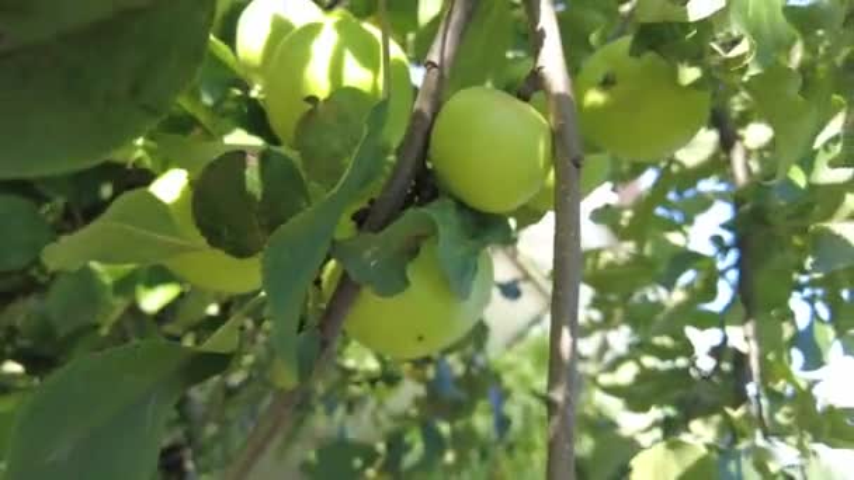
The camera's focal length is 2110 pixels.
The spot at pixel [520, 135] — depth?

80.2cm or so.

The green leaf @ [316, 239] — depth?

73.8cm or so.

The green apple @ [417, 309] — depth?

80.8cm or so.

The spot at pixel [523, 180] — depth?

80.0cm or so.

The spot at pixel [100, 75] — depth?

74.6cm or so.

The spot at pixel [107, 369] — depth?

77.1cm or so.

